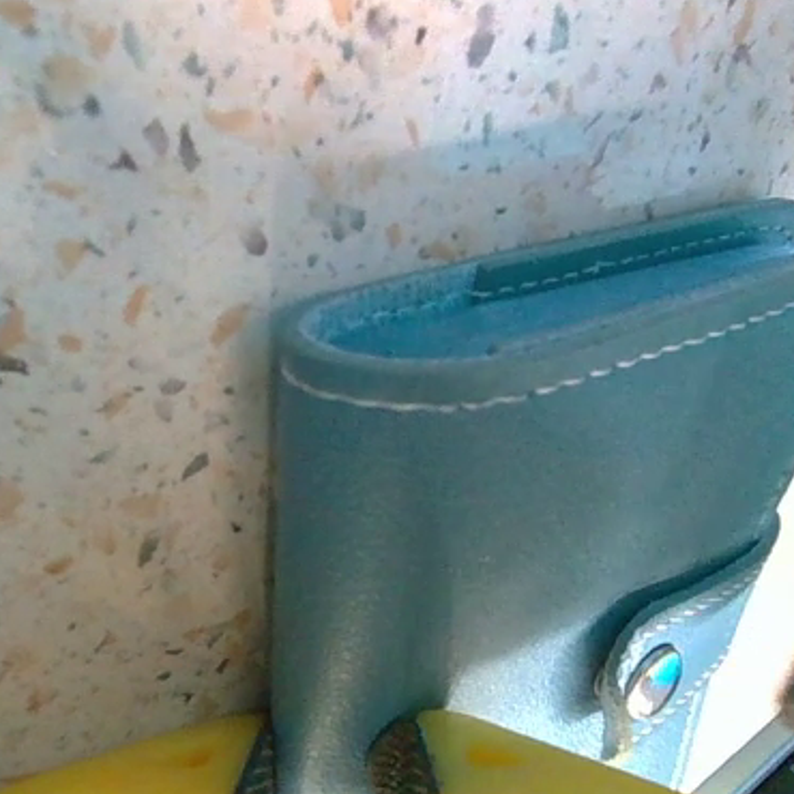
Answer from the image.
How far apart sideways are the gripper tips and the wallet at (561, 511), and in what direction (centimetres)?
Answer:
Right by 2.0 centimeters
